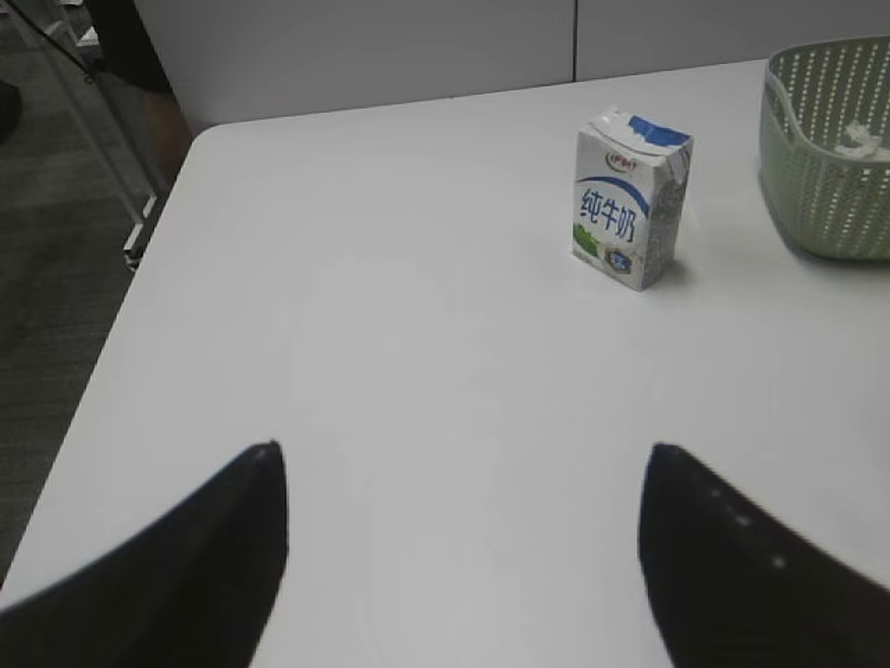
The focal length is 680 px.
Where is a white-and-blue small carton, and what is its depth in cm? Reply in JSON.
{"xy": [630, 202], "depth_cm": 43.5}
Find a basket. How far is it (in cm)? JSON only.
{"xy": [832, 156], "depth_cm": 42.3}
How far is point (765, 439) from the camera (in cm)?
40.1
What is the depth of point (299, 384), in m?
0.448
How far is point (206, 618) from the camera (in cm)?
8.6
